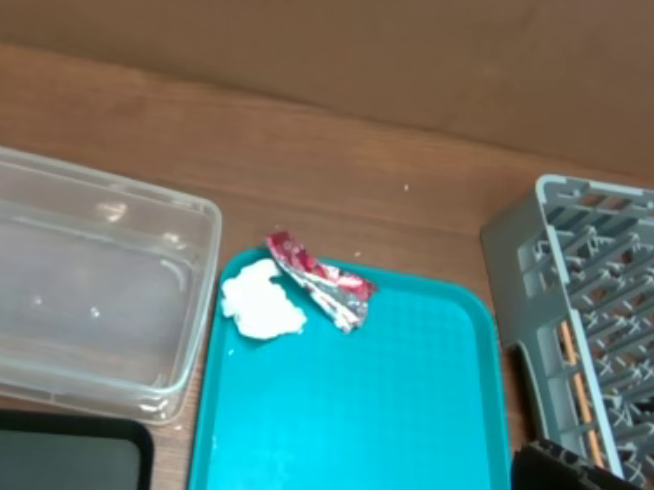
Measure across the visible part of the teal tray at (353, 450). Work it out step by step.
True size ≈ 30.7 cm
Edge pixels: (199, 418), (504, 418)
Size in the image = 504 − 199 = 305 px
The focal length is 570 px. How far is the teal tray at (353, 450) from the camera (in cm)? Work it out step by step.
Depth = focal length × true size ÷ size in the image = 570 × 30.7 ÷ 305 = 57.4 cm
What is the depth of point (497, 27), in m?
0.62
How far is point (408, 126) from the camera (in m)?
0.76
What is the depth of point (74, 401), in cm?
49.3
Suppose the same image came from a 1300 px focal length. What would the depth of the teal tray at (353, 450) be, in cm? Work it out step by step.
Depth = focal length × true size ÷ size in the image = 1300 × 30.7 ÷ 305 = 130.9 cm
